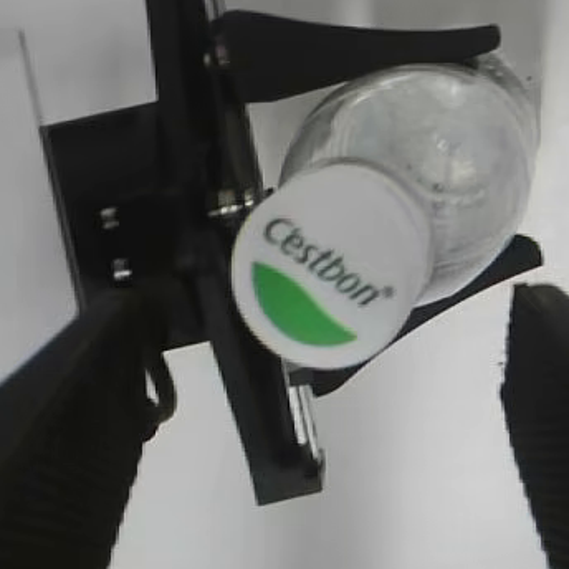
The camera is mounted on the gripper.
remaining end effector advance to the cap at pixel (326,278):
0.6 inches
